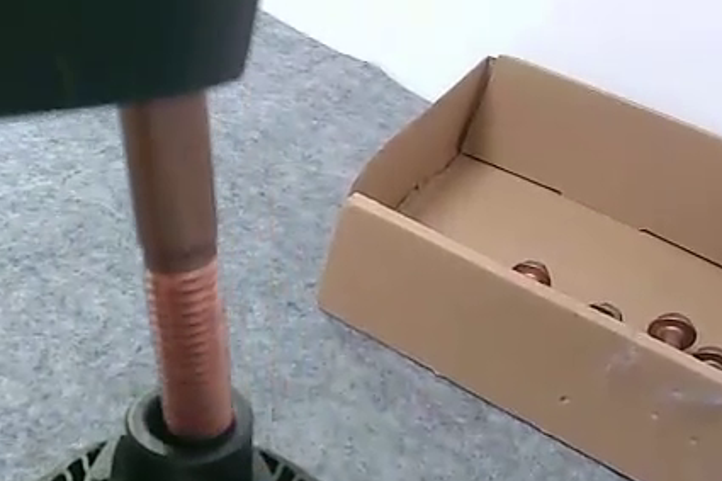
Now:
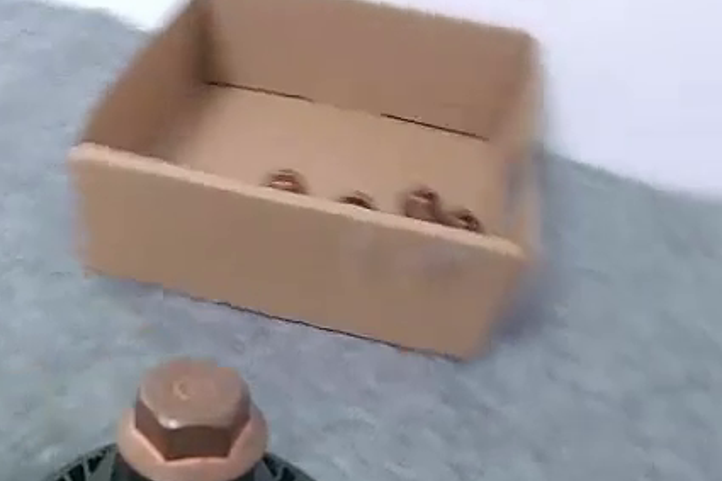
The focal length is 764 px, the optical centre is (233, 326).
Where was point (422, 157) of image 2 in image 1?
[679, 283]
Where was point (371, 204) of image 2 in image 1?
[622, 319]
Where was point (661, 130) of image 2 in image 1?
out of view
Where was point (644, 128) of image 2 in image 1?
out of view
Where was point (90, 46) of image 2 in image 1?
[358, 95]
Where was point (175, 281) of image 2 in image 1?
[404, 343]
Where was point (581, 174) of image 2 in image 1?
out of view
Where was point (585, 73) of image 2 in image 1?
out of view
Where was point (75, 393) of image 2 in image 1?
[287, 425]
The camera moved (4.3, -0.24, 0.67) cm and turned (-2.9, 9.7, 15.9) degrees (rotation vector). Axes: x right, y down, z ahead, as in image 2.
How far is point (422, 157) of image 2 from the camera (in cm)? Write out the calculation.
Match in image 1: (679, 283)
Lens distortion: small
Without the rotation = (679, 283) rotated by (2.9, -9.7, -15.9) degrees = (493, 154)
Disparity in x = 493 - 422 = 71 px
Pixels from centre = 493 - 233 = 260 px
Depth = (focal length · move right - pixels from centre · move ahead) / disparity = (764 · 4.3 - 260 · 0.67) / 71 = (3285.2 - 174.2) / 71 = 3111 / 71 = 43.8 cm
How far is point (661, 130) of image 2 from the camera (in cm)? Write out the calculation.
Match in image 1: out of view, so can't triangulate
Depth ≈ 43.4 cm
